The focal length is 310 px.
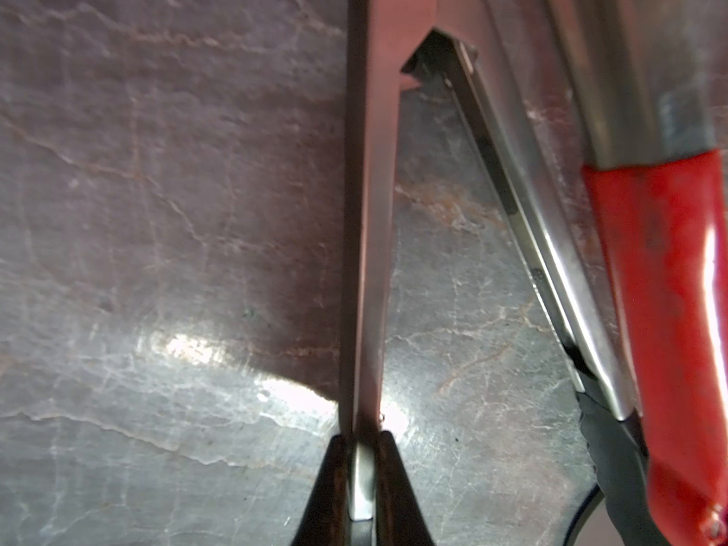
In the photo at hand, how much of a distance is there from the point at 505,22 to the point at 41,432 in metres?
0.169

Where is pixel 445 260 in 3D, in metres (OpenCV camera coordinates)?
(0.025, -0.004, 0.098)

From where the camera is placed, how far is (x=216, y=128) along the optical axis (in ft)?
0.249

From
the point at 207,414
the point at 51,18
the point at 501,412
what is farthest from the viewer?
the point at 501,412

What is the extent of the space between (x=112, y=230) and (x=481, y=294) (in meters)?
0.108

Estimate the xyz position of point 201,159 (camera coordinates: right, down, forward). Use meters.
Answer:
(-0.040, -0.027, 0.077)

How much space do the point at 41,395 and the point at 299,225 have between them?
8.8 cm

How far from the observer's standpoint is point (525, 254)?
0.100 meters

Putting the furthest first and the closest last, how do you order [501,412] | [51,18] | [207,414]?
[501,412], [207,414], [51,18]

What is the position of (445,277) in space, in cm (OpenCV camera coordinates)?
(2.6, 0.1, 10.0)

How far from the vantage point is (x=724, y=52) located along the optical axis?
93mm

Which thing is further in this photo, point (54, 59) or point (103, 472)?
point (103, 472)

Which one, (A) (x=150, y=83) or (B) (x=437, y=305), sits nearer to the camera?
(A) (x=150, y=83)

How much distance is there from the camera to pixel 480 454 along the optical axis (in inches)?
5.06

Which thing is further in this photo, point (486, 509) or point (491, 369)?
point (486, 509)

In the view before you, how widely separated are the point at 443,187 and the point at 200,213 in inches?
2.64

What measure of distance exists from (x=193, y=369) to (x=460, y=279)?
87 millimetres

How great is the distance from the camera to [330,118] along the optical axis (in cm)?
7.9

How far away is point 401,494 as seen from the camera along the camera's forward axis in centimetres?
7.0

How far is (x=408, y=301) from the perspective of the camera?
0.100 meters

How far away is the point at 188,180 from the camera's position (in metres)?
0.078

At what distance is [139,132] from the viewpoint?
0.241ft
